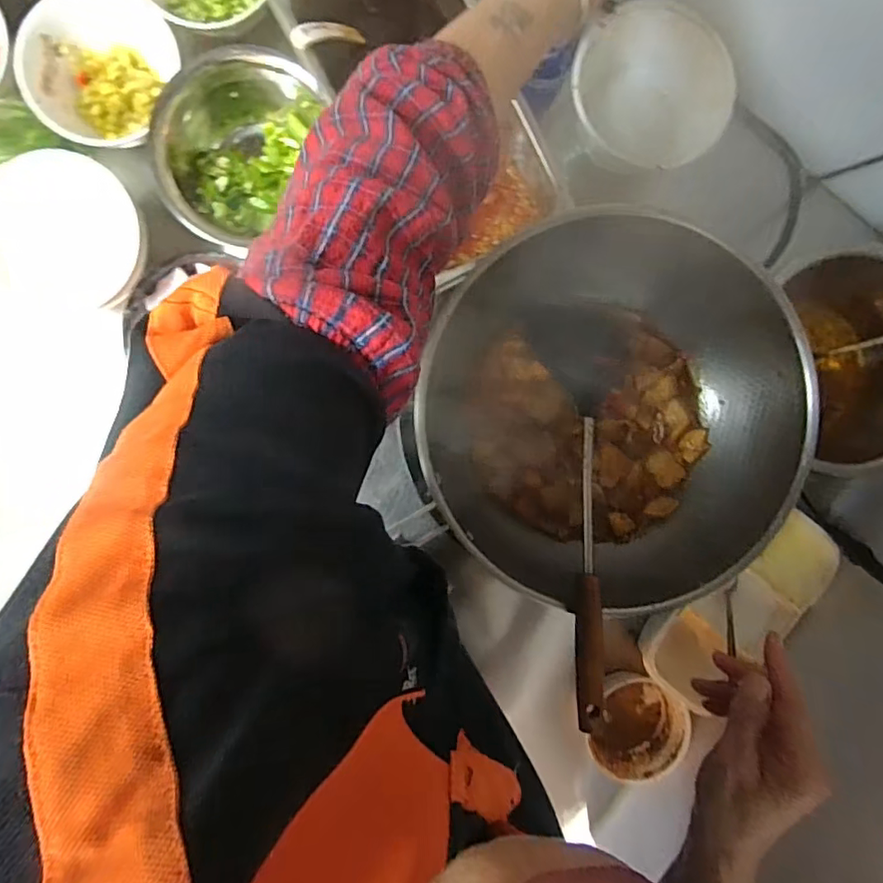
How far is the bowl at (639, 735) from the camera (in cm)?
63.8
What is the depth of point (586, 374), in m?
0.445
